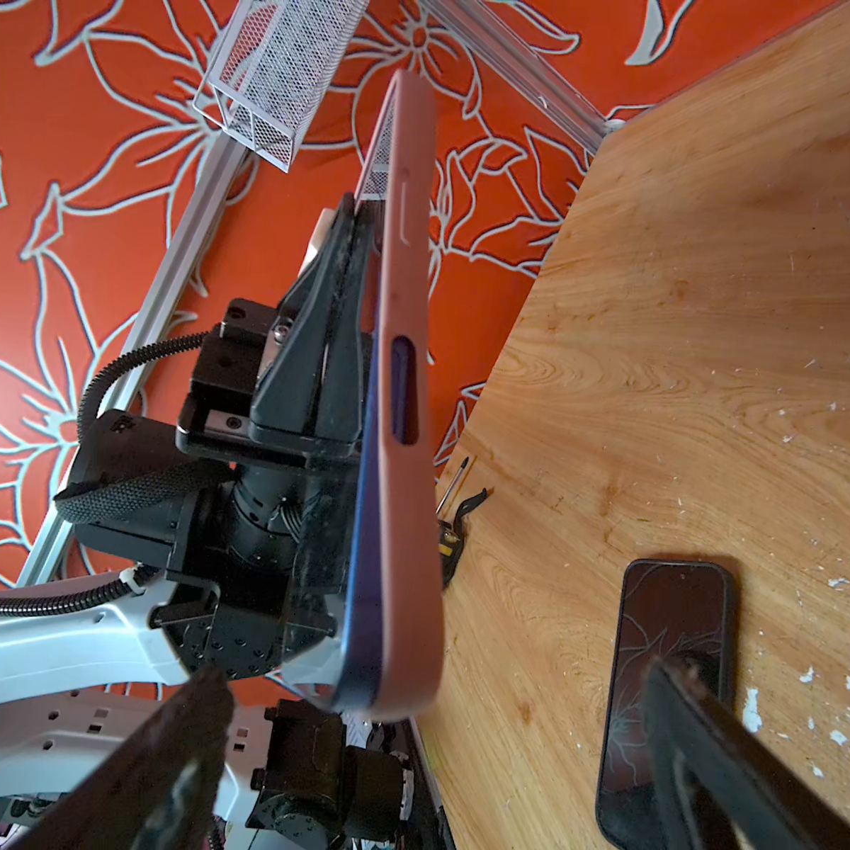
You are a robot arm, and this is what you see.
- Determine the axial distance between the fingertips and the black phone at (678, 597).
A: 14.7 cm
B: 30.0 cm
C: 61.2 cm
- A
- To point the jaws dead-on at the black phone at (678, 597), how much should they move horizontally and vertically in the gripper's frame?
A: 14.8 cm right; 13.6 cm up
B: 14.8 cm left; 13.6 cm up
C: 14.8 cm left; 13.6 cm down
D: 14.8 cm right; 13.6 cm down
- D
